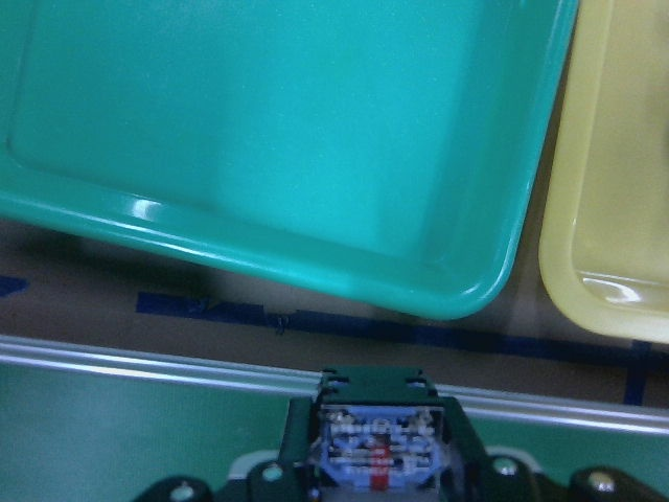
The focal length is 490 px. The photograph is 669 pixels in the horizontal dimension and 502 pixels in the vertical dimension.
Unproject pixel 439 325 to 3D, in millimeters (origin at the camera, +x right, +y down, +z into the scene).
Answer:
(50, 36, 236)

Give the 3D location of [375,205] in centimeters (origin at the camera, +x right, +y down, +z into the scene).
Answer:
(1.8, -2.1, 22.6)

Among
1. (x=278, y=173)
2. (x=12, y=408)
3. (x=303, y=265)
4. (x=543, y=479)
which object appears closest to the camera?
(x=543, y=479)

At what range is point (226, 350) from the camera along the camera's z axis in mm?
231

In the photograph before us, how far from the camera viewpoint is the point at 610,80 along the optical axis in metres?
0.229

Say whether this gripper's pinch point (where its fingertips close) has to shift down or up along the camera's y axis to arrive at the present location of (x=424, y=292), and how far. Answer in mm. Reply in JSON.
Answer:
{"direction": "up", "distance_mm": 40}

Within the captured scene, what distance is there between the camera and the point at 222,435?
0.165m

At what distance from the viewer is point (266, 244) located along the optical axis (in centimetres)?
21.1

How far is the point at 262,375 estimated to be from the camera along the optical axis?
0.175 metres

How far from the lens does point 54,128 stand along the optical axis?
21.9 centimetres

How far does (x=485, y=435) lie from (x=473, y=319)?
0.247ft

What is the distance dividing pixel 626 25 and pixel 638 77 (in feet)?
0.082

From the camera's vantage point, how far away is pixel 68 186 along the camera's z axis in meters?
0.215

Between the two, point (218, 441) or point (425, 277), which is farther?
point (425, 277)

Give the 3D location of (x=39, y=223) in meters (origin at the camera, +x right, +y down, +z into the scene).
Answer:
(-0.122, -0.011, 0.198)

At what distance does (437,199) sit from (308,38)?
0.308 ft

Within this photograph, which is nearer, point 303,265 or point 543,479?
point 543,479

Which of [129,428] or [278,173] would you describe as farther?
[278,173]

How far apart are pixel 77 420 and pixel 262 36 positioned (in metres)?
0.173

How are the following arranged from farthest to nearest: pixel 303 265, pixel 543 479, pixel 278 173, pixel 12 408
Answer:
pixel 278 173 → pixel 303 265 → pixel 12 408 → pixel 543 479

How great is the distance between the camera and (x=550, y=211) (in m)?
0.206

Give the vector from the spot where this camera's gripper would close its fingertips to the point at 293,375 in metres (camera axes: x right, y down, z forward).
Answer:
(-0.028, -0.011, 0.020)

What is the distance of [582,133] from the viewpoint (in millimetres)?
205

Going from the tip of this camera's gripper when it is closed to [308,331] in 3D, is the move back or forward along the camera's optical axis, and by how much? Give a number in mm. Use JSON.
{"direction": "forward", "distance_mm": 73}

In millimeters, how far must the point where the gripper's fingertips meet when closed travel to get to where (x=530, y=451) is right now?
59

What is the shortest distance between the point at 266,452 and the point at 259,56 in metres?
0.166

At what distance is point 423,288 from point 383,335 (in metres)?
0.040
